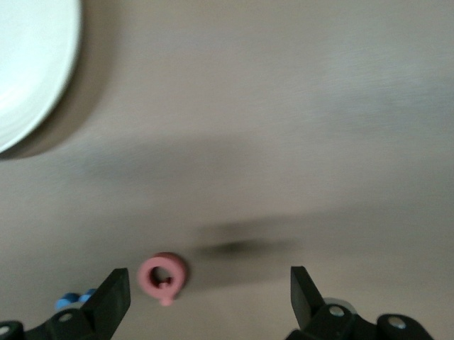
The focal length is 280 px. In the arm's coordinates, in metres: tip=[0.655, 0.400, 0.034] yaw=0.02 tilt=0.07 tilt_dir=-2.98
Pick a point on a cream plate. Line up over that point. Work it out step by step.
Cream plate: at (40, 30)
Where the gripper would land: (217, 245)
Gap right in the picture ≈ -0.111 m
Gap up in the picture ≈ 0.149 m
Picture right, in the arm's axes = (cos(yaw), sin(yaw)) = (cos(0.02), sin(0.02)) = (1.000, 0.020)
Picture up, in the arm's axes = (-sin(yaw), cos(yaw)) = (-0.020, 1.000)
Move = gap right × picture right + gap up × picture up = -0.111 × (1.000, 0.020) + 0.149 × (-0.020, 1.000) = (-0.114, 0.147) m
New position = tip + move = (0.655, 0.400) + (-0.114, 0.147) = (0.541, 0.547) m
Length of the move = √((-0.114)² + 0.147²) = 0.186 m
Lined up before moving (within 0.02 m)? 0.186 ≥ 0.02, so no
